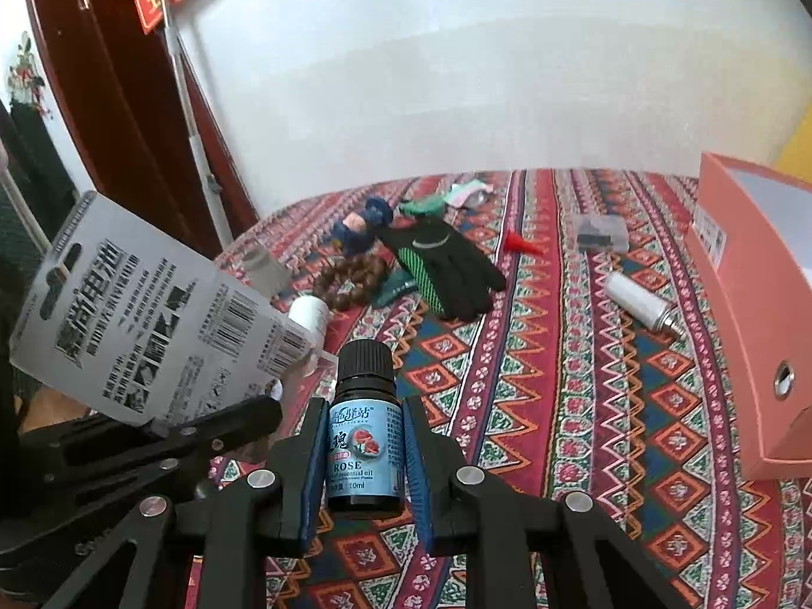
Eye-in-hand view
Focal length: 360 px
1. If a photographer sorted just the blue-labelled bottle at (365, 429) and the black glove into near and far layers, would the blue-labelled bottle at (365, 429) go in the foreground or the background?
the foreground
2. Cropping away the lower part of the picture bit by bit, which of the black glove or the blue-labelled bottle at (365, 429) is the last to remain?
the black glove
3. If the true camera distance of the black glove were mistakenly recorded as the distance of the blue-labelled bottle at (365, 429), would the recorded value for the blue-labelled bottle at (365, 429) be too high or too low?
too high
